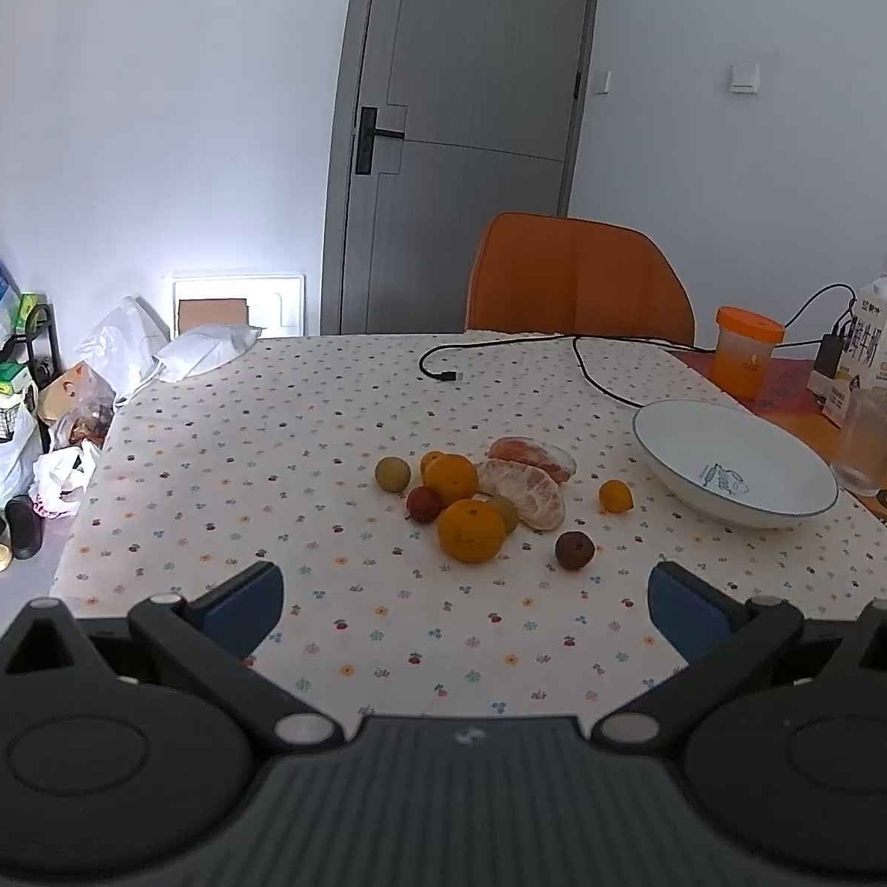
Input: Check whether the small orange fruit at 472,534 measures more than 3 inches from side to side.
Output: No.
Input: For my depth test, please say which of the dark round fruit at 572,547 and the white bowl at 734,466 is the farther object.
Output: The white bowl lies farther out.
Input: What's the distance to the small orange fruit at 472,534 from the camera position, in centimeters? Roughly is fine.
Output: Its depth is about 34 centimeters.
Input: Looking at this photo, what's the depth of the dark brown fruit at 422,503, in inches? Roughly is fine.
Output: Roughly 15 inches.
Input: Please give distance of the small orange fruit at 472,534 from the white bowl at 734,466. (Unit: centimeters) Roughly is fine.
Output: Around 30 centimeters.
